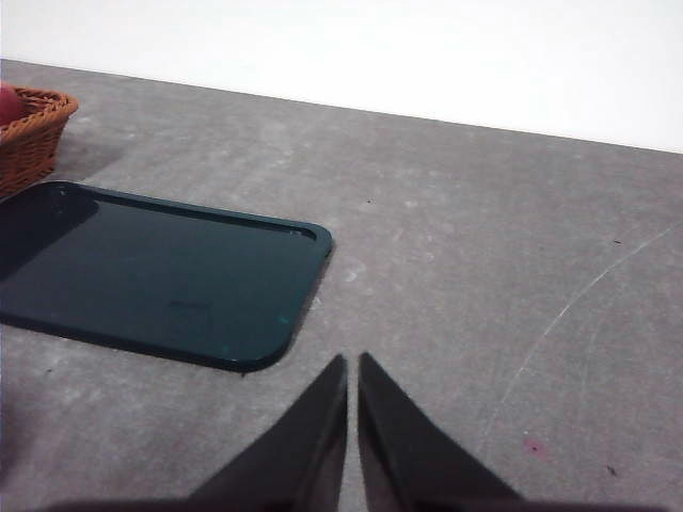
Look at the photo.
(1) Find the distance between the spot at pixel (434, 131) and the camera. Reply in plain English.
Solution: The camera is separated from the spot at pixel (434, 131) by 648 millimeters.
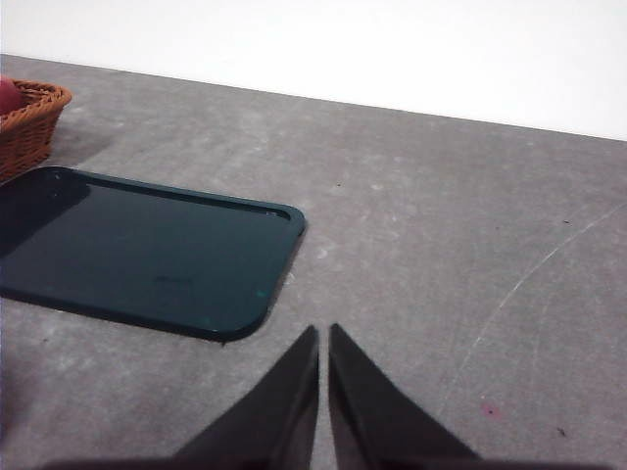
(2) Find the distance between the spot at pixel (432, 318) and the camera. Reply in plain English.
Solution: The camera is separated from the spot at pixel (432, 318) by 302 millimeters.
